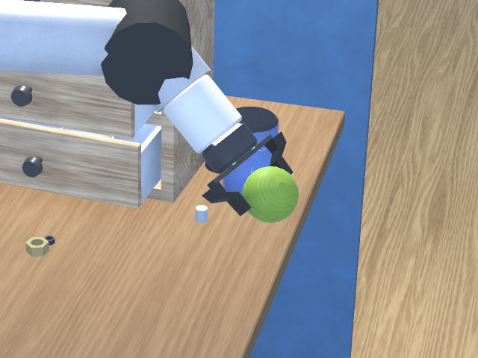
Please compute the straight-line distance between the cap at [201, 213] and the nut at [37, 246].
That's roughly 0.23 m.

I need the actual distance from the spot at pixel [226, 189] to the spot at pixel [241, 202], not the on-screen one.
Around 0.37 m.

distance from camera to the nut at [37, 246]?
Roughly 1.92 m.

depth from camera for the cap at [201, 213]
Depth: 2.00 m.

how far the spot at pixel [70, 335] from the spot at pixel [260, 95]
Around 0.90 m.

